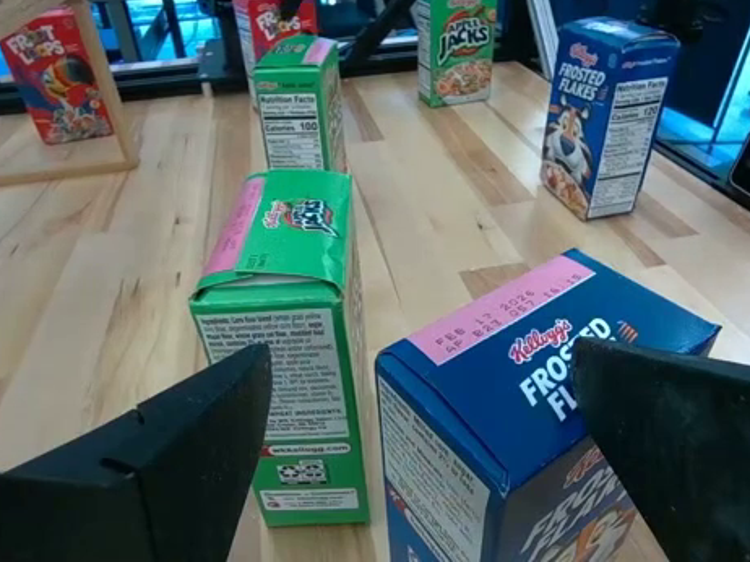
The straight-line distance between the gripper tips and the blue box at (544, 382) is 2.8 cm.
Along the gripper's pointing direction, the green box at (284, 328) lies ahead of the fingertips by 3.8 cm.
Seen from the wrist camera, the green box at (284, 328) is offset from the fingertips by 3.4 cm left.
